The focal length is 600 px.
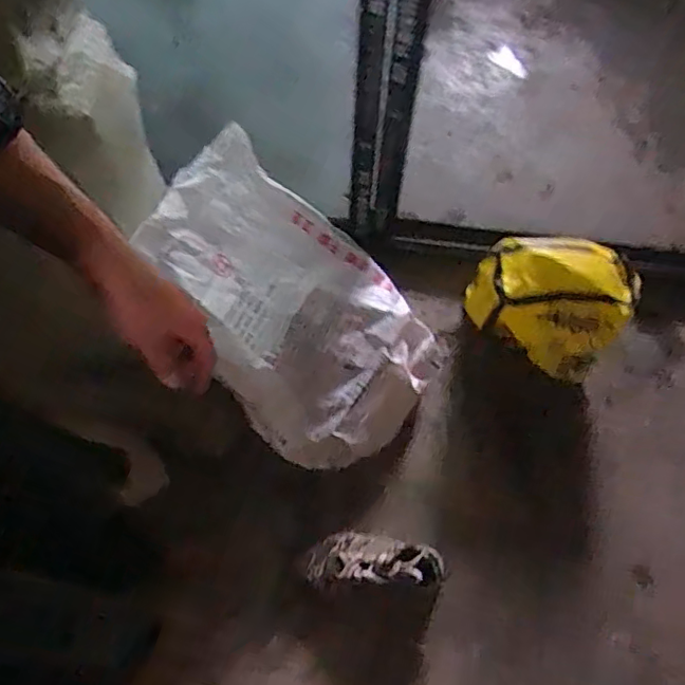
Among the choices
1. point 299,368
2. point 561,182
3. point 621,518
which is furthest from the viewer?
point 561,182

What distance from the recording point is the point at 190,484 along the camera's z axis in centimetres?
112.5

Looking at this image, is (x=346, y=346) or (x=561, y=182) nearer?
(x=346, y=346)

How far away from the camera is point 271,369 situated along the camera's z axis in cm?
100.2

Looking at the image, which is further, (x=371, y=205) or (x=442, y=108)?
(x=442, y=108)

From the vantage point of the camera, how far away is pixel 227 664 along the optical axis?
3.440 feet

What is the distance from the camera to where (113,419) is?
1.101 meters

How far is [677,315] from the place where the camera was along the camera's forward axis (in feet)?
4.300

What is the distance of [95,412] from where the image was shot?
1091 millimetres

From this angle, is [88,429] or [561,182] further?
[561,182]

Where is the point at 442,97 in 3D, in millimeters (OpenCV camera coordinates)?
(255, -626, 1543)

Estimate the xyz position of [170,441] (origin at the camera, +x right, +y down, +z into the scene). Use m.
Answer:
(-0.322, 0.185, 1.131)

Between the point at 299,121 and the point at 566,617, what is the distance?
3.473 feet

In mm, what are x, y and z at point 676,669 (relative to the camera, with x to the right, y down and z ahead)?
(604, 593, 1093)

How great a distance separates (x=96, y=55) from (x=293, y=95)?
33.4 centimetres

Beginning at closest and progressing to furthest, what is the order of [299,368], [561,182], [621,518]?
[299,368] < [621,518] < [561,182]

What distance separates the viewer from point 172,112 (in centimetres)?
113.7

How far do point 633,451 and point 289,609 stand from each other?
0.743 m

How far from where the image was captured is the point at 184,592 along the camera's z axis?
1066mm

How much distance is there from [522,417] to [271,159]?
72.7cm

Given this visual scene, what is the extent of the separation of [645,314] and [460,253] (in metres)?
0.437

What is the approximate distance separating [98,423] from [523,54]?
141.3 centimetres

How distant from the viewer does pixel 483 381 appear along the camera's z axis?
1265mm
